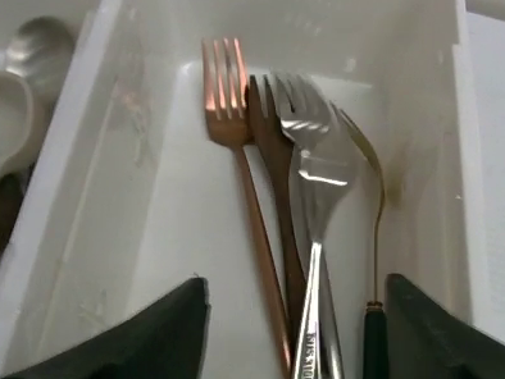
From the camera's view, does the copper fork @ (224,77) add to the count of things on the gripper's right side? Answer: no
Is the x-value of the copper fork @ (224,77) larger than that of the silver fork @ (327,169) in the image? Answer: no
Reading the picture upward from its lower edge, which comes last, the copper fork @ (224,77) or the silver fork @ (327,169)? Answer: the copper fork
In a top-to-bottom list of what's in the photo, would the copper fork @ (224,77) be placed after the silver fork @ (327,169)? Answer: no
